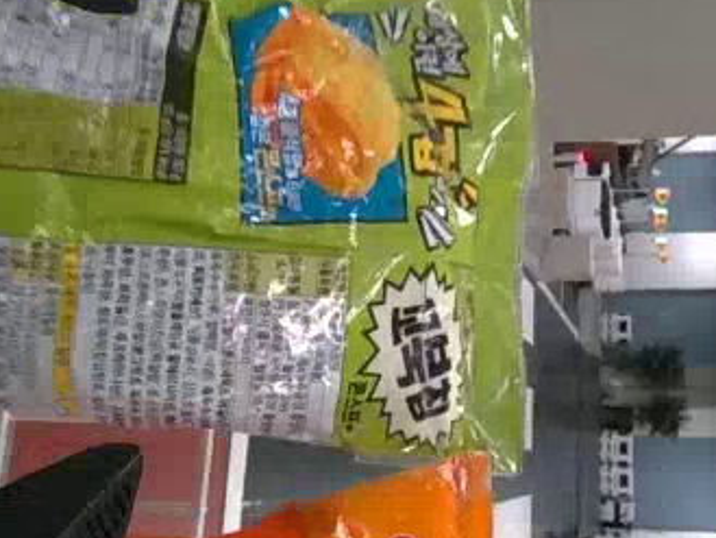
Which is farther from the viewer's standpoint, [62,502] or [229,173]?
[229,173]

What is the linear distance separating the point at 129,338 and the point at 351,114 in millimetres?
88

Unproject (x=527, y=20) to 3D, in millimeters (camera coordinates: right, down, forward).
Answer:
(58, -85, 284)

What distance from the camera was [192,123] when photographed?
244mm

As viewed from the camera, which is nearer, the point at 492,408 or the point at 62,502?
the point at 62,502

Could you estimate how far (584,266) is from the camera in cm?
744.3

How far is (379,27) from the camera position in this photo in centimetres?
26.4

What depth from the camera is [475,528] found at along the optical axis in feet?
0.828

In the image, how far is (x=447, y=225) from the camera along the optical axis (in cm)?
26.1

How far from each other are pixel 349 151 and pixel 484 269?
56 mm

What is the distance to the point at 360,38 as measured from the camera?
0.260 metres

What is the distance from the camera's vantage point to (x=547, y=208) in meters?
6.323

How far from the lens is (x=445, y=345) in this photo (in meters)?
0.261

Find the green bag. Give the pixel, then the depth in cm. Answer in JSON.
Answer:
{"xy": [59, 142], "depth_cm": 24.3}

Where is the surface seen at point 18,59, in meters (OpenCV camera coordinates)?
(-0.091, -0.057, 0.244)

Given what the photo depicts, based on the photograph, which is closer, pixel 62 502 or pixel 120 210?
pixel 62 502

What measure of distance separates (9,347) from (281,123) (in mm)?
94

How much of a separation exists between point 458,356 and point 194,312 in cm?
7.8
